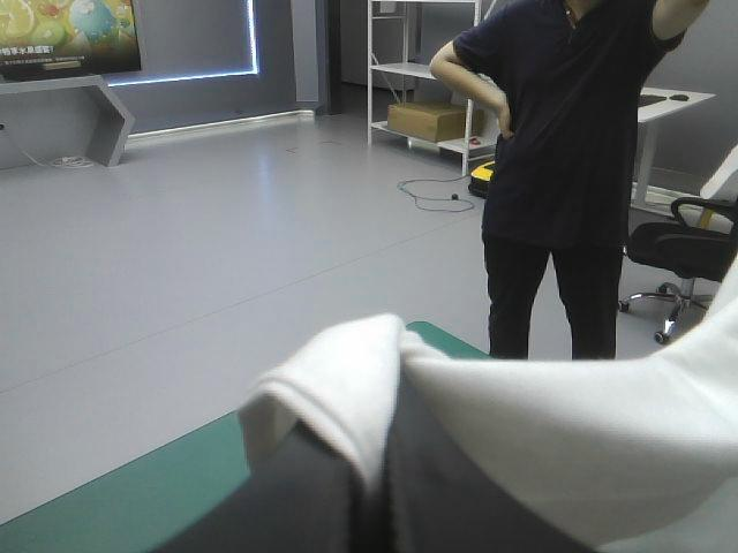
[request] How far away from the viewer does the spot at x=31, y=278 sit in m? Answer in JSON.
[reply] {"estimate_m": 3.15}
[request] If you measured from the camera, would the spot at x=187, y=341 or the spot at x=510, y=274 be closer? Answer in JSON.
[reply] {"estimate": "spot at x=510, y=274"}
[request] Give the depth of the spot at x=74, y=345 relative to the camera. Give it in m. Answer in JSON.
[reply] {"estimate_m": 2.55}
